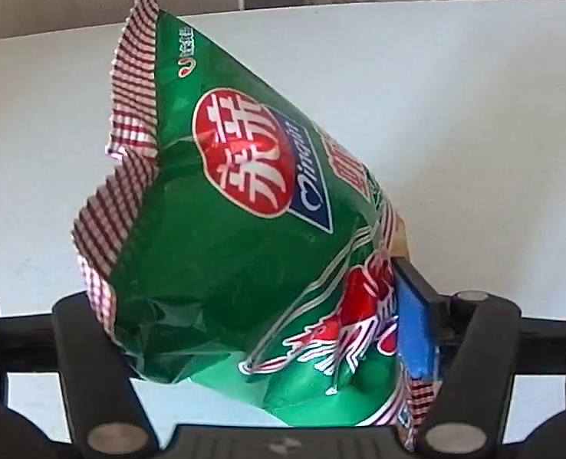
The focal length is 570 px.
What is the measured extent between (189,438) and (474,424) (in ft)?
0.110

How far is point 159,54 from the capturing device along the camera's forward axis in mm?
136

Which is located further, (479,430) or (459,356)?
(459,356)

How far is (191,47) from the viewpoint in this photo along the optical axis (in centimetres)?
13.9

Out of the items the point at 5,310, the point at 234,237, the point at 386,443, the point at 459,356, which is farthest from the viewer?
the point at 5,310

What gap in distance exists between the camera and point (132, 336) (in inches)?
3.62

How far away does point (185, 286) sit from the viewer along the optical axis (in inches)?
3.80

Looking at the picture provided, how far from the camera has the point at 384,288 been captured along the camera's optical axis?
0.128m

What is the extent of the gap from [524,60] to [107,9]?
0.333 meters

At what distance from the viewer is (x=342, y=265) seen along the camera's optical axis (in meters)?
0.119

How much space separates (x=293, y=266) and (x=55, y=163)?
8.12 inches

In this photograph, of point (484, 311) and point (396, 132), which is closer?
point (484, 311)

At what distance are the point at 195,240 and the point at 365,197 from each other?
4.9cm

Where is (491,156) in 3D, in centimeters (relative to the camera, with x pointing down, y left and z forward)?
(-3.5, -10.5, 27.4)

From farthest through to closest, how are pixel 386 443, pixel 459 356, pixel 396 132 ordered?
pixel 396 132, pixel 459 356, pixel 386 443

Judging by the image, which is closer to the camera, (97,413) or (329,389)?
(97,413)

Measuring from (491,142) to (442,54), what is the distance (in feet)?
0.289

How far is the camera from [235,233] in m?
0.105

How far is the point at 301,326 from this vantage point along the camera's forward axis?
112mm

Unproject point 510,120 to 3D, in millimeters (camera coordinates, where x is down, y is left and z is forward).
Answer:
(-57, -126, 295)

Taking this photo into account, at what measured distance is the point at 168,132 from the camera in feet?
0.393

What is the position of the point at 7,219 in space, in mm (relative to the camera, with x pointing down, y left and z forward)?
(-1, 129, 249)

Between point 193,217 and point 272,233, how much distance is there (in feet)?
0.051
